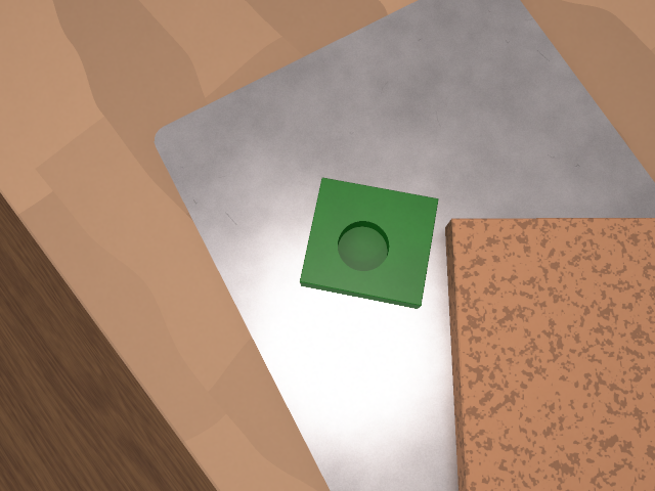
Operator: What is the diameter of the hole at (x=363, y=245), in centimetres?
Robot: 2.9 centimeters
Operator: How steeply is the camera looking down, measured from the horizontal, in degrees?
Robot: 77 degrees
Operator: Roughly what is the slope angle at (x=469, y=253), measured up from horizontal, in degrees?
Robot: 0 degrees
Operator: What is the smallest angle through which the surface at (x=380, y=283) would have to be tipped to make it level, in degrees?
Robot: 0 degrees
